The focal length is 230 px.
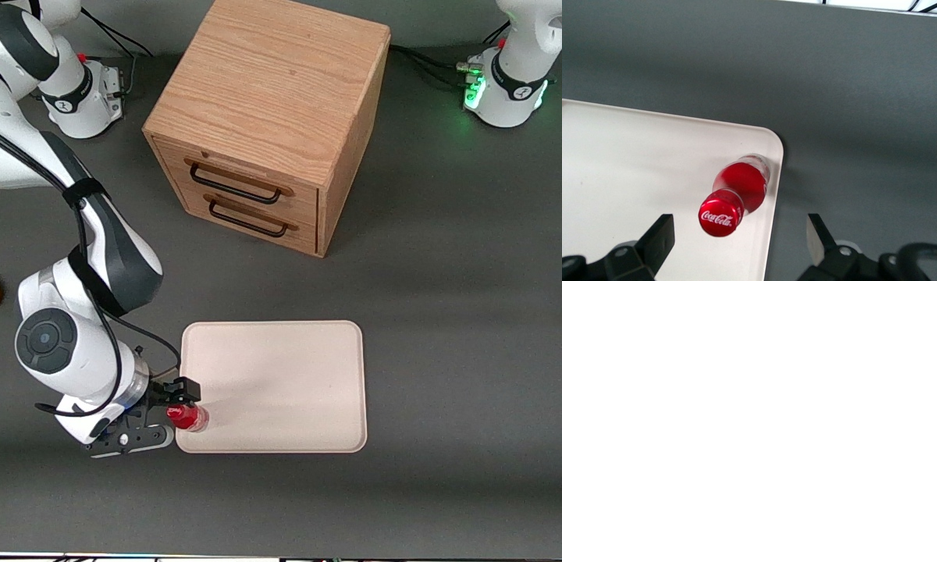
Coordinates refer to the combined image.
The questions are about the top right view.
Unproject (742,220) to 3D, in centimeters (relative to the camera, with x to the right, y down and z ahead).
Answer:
(-1.4, 11.6, 32.8)

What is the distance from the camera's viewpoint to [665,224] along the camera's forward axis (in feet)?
0.416

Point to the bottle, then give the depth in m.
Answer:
(741,188), 0.198 m

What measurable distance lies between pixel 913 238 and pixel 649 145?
399 mm

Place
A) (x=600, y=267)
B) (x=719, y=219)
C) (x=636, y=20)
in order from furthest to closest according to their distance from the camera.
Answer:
(x=636, y=20) > (x=719, y=219) > (x=600, y=267)

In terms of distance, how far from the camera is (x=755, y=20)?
0.323 meters

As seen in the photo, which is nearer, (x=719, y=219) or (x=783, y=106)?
(x=719, y=219)

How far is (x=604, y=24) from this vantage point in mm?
341

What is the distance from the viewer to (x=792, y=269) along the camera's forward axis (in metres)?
0.324

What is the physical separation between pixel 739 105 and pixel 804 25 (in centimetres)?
14.6

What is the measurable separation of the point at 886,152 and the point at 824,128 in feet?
0.298

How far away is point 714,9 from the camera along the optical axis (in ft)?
1.074

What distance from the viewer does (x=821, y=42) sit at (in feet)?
1.035

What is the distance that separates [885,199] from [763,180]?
204 mm

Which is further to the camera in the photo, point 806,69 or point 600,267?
point 806,69

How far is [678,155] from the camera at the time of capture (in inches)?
13.15

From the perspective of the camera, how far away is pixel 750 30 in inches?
12.73

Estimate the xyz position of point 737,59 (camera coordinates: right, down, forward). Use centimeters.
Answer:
(-2.1, -11.8, 32.5)
